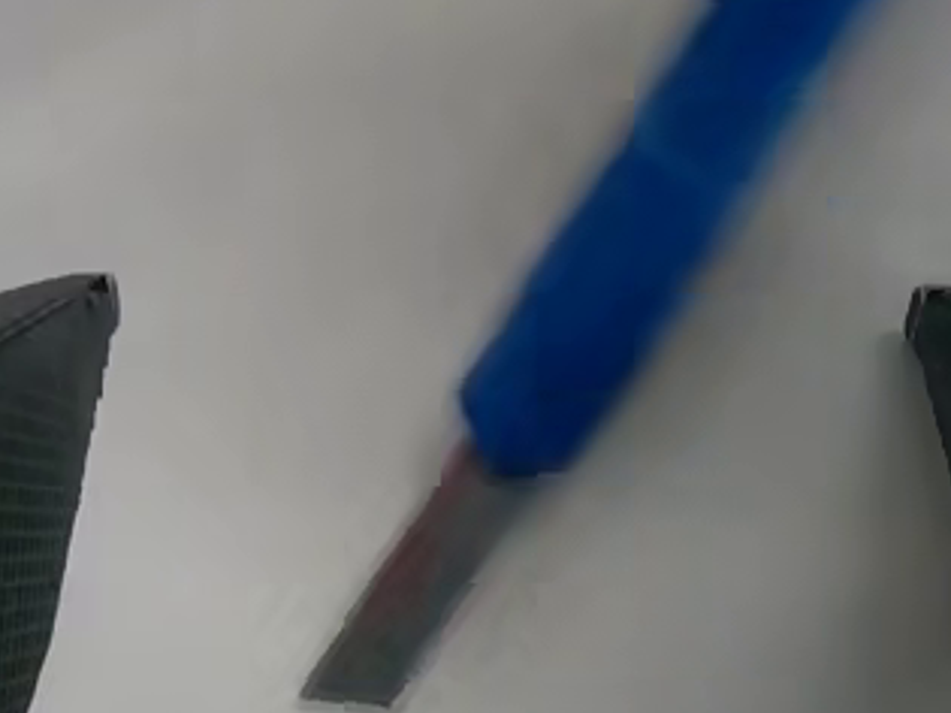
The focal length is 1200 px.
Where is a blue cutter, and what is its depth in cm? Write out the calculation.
Pixel: (605, 291)
Opposite edges: (661, 79), (772, 152)
Size in pixels = sqrt((772 - 661)**2 + (152 - 79)**2) = 133 px
True size ~ 1.2 cm
Depth = focal length * true size / size in pixels = 1200 * 1.2 / 133 = 10.8 cm
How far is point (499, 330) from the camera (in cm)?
10.8
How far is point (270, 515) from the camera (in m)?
0.108
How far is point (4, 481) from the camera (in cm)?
7.7
